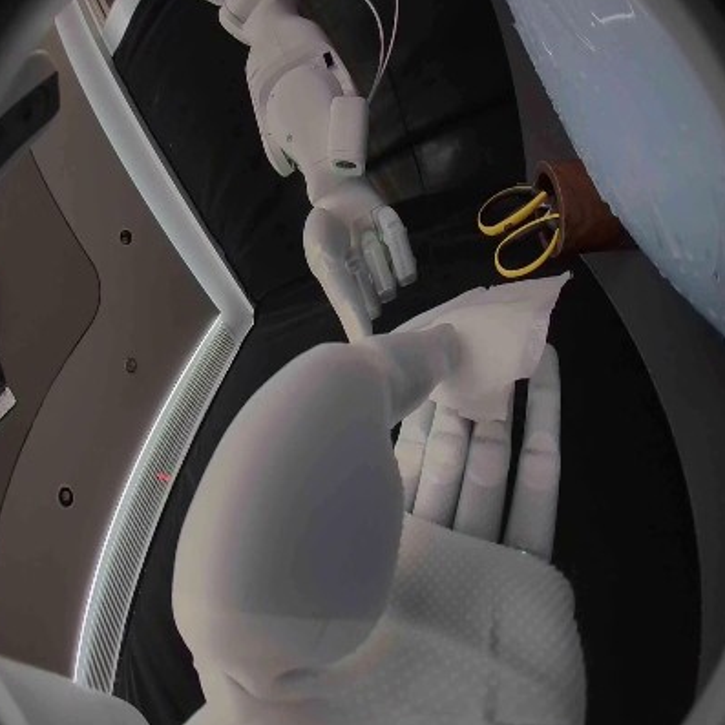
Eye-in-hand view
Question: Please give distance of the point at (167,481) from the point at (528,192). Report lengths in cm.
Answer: About 151.9 centimeters.

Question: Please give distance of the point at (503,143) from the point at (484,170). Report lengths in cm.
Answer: About 12.7 centimeters.

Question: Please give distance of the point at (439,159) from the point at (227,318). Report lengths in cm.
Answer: About 132.9 centimeters.

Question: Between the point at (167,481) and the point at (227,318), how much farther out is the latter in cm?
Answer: About 42.9 centimeters.

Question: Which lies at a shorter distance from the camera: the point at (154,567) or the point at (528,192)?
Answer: The point at (528,192).

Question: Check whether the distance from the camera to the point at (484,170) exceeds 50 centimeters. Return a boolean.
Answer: True

